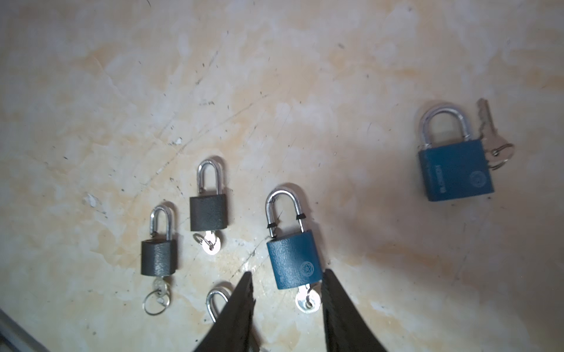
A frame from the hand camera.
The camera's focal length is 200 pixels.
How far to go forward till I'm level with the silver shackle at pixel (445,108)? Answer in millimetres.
85mm
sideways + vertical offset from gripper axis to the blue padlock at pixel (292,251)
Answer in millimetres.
right: 7mm, down: 31mm
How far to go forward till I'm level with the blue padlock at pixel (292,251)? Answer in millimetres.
47mm
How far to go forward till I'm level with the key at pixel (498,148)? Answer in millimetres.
65mm
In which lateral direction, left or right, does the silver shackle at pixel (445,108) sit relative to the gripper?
right
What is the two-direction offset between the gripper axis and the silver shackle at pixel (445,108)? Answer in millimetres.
right: 118mm, up: 62mm
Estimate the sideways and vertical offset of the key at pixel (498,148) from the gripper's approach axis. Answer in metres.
right: 0.149m, up: 0.040m
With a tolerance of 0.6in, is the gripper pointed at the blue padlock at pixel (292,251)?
no
